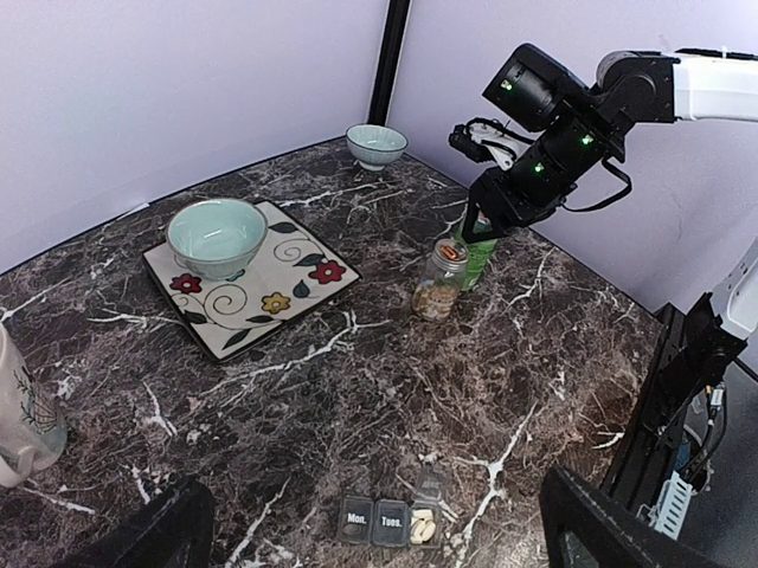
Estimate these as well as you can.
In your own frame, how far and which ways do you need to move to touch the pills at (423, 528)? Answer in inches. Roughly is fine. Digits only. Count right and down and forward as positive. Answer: (2, 9, 5)
